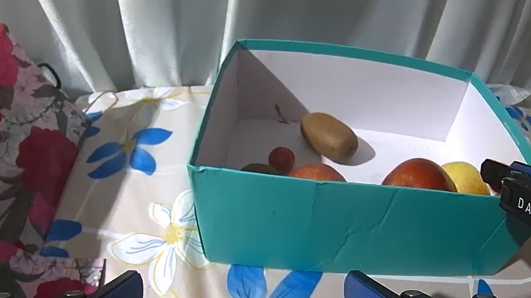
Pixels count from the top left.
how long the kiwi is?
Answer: 6.9 cm
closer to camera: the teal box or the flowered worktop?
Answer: the teal box
